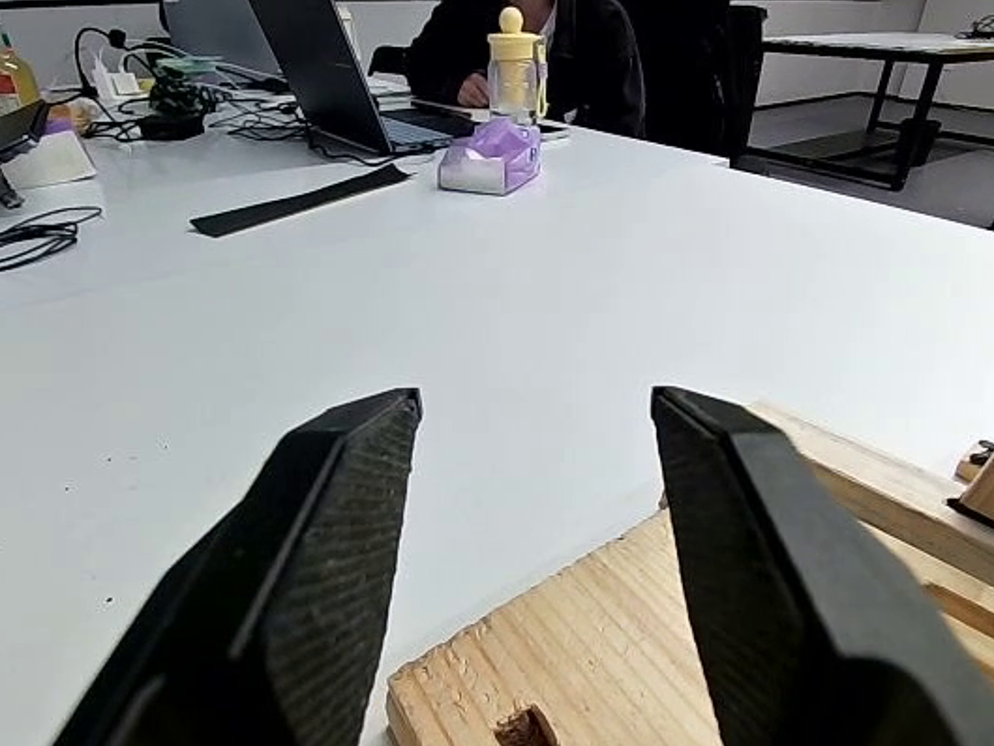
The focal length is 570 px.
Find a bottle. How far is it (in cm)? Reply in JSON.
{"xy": [520, 51], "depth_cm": 82.2}
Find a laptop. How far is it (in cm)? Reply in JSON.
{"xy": [344, 122], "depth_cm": 89.6}
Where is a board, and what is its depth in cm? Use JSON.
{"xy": [582, 673], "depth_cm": 17.4}
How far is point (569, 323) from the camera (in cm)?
41.2
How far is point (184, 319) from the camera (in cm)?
41.7
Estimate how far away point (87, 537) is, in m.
0.248
